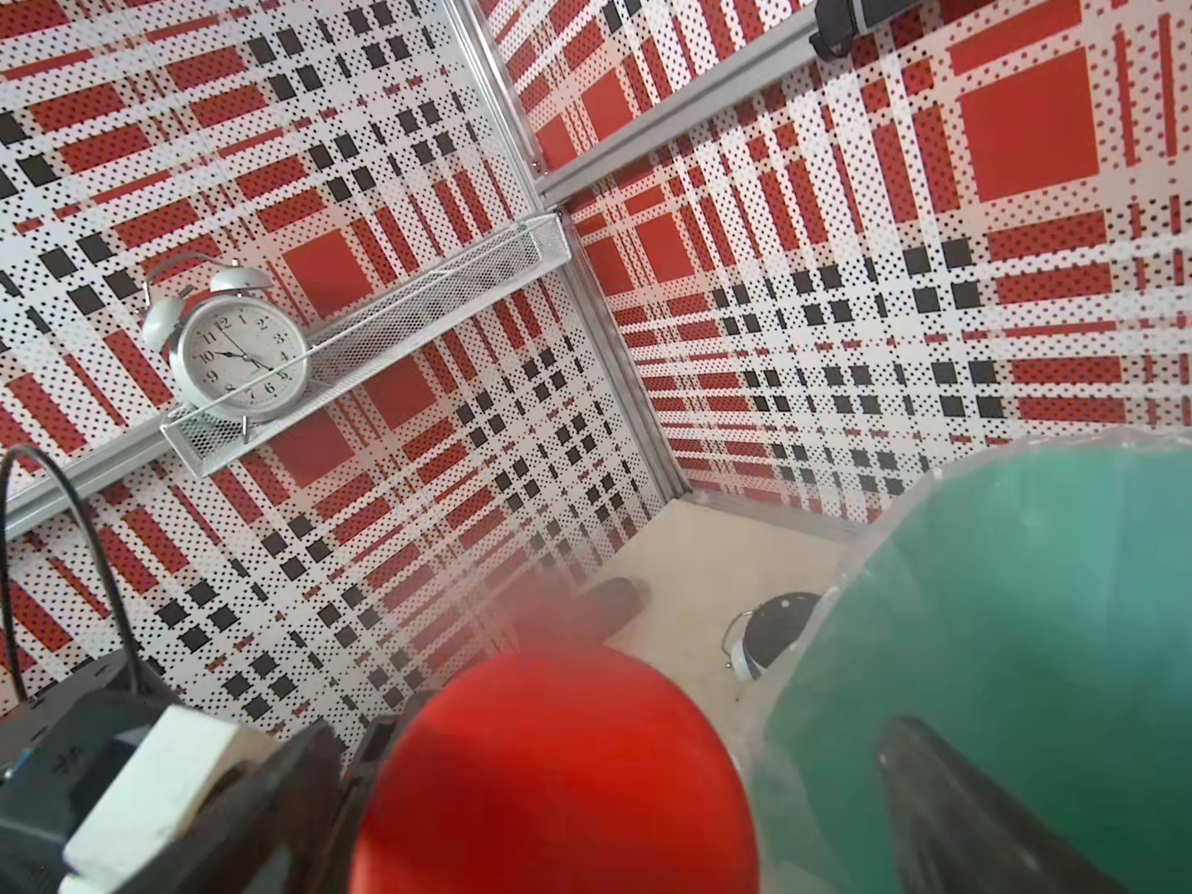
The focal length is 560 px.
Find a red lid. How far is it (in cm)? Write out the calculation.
Pixel: (556, 832)
Endpoints: (370, 803), (746, 803)
Size in the image = 746 - 370 = 376 px
True size ≈ 6.3 cm
Distance from the camera = focal length * true size / size in the image = 560 * 6.3 / 376 = 9.4 cm
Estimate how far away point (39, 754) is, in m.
0.12
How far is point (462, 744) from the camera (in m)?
0.10
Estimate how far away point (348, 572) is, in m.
0.68
